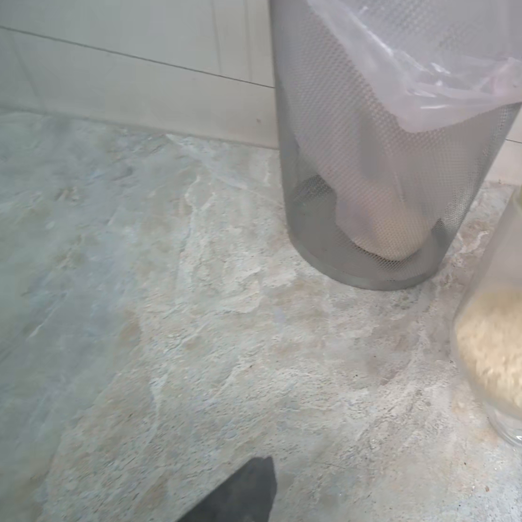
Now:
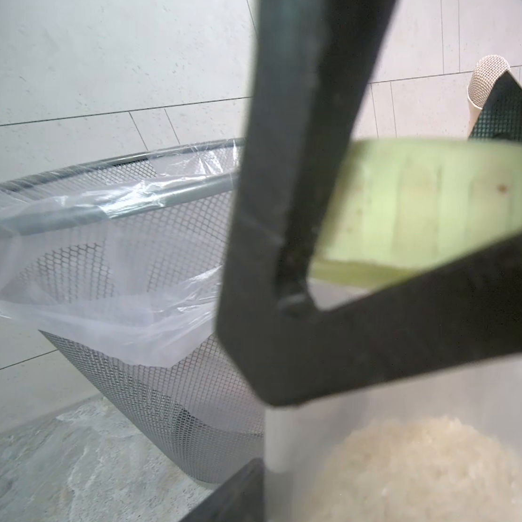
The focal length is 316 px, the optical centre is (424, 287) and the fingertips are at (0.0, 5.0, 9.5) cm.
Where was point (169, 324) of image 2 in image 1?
[435, 91]
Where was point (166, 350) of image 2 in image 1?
[416, 113]
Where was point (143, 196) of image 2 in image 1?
out of view
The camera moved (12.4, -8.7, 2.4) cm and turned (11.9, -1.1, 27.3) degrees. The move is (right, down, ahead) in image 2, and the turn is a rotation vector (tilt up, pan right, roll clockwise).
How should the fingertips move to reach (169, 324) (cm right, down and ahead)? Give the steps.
Same point in image 1: (435, 91)
Lens distortion: small
Corrected for the turn = (435, 91) rotated by (-11.9, 1.1, -27.3) degrees = (372, 184)
Disparity in x = 372 - 169 = 203 px
Pixels from centre = 372 - 424 = -52 px
Depth = (focal length * move right - pixels from centre * move ahead) / disparity = (316 * 12.4 - (-52) * 2.4) / 203 = (3918.4 - (-124.8)) / 203 = 4043.2 / 203 = 19.9 cm
Right of the camera: about -16.0 cm
Down from the camera: about 2.1 cm
Offset = (right, down, depth) - fingertips = (-16.0, 2.1, 19.9) - (0.0, 5.0, 9.5) = (-16.0, -2.9, 10.4) cm
Between the fingers? no
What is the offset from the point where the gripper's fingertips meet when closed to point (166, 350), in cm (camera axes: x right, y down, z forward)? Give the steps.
Same point in image 1: (416, 113)
Lens distortion: small
Corrected for the turn = (416, 113) rotated by (-11.9, 1.1, -27.3) degrees = (364, 208)
Disparity in x = 364 - 166 = 198 px
Pixels from centre = 364 - 424 = -60 px
Depth = (focal length * move right - pixels from centre * move ahead) / disparity = (316 * 12.4 - (-60) * 2.4) / 198 = (3918.4 - (-144)) / 198 = 4062.4 / 198 = 20.5 cm
Right of the camera: about -16.7 cm
Down from the camera: about 3.8 cm
Offset = (right, down, depth) - fingertips = (-16.7, 3.8, 20.5) - (0.0, 5.0, 9.5) = (-16.7, -1.2, 11.0) cm
Between the fingers? no
